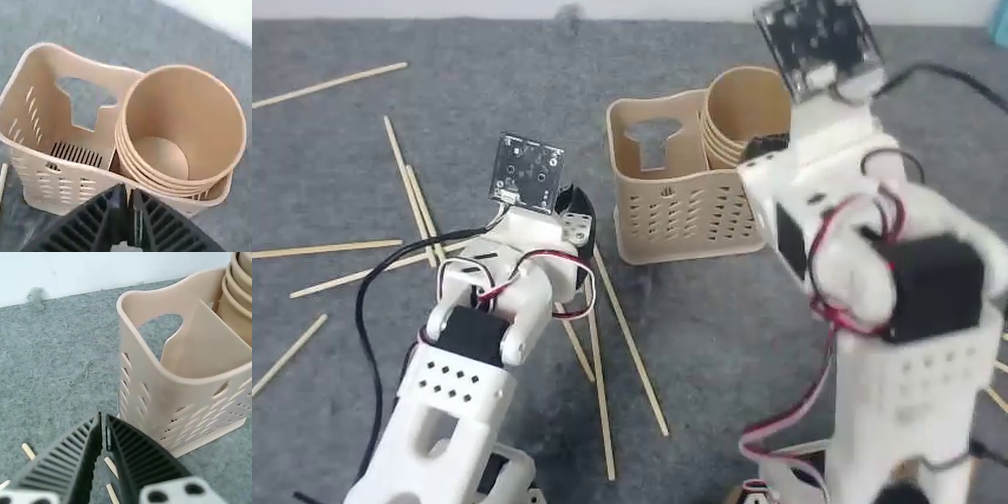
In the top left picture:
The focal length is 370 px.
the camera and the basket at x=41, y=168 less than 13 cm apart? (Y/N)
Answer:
N
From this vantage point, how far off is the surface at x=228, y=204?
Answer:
38.4 cm
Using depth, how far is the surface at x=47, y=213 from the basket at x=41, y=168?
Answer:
12.4 cm
